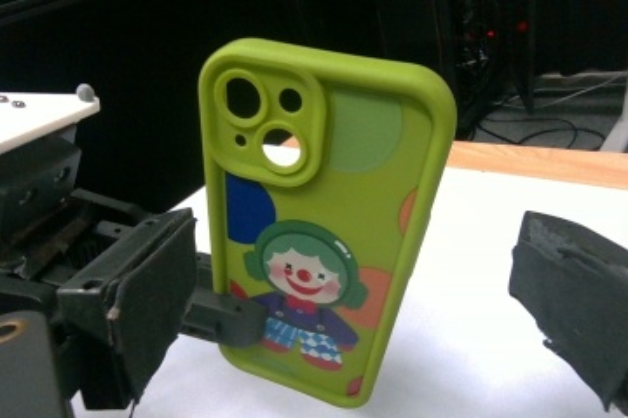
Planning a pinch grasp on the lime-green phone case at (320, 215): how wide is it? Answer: Roughly 7.4 cm.
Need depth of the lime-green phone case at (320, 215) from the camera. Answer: Roughly 12.4 cm.
